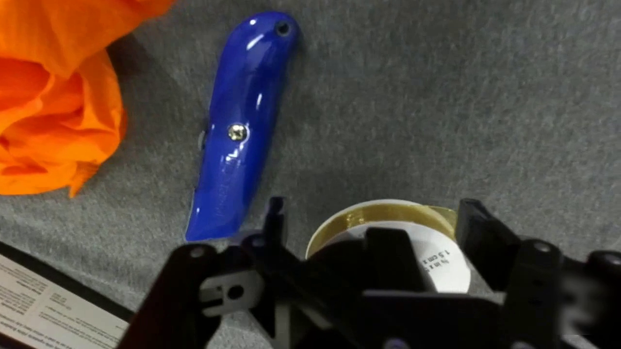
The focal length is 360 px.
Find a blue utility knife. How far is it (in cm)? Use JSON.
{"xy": [257, 52], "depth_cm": 16.1}
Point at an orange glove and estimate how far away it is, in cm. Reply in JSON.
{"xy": [61, 104], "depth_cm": 14.1}
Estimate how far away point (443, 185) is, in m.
0.208
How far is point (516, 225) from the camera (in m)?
0.221
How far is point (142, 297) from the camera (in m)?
0.265
